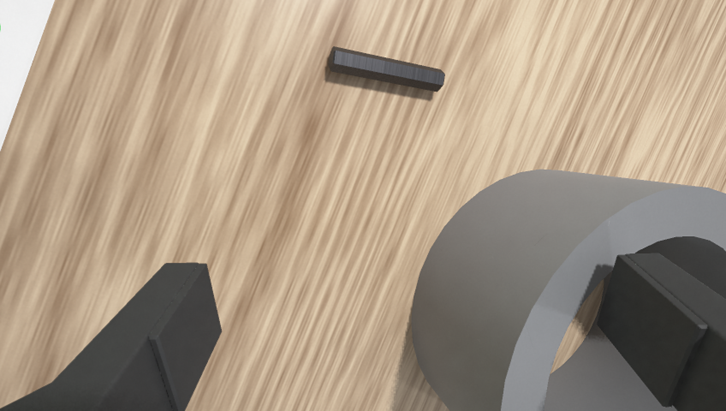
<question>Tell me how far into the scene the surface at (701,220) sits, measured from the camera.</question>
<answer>100 mm</answer>
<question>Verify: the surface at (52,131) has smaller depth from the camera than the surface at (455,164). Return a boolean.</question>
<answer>true</answer>
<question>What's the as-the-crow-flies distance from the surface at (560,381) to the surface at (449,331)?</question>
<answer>80 mm</answer>
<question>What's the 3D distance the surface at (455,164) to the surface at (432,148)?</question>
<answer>10 mm</answer>
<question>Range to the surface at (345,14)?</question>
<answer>109 mm</answer>
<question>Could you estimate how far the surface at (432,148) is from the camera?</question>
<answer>125 mm</answer>
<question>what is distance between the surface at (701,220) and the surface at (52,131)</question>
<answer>164 mm</answer>
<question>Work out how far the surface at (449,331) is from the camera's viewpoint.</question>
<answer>110 mm</answer>
